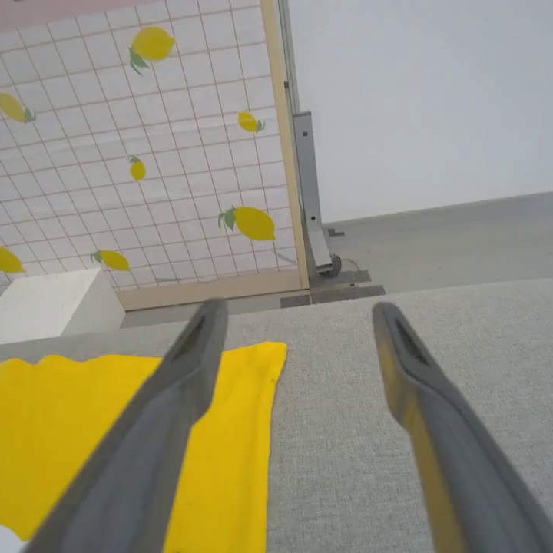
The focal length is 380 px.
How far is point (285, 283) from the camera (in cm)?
93.6
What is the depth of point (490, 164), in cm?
96.9
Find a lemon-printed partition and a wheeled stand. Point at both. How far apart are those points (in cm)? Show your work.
Lemon-printed partition: pixel (47, 153), depth ≈ 72.1 cm
Wheeled stand: pixel (310, 193), depth ≈ 97.3 cm
Difference across the image ≈ 52.7 cm
Depth difference = 97.3 - 72.1 = 25.2 cm
Total distance = √(difference across the image² + depth difference²) = √(52.7² + 25.2²) = 58.4 cm
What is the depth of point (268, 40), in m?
0.63
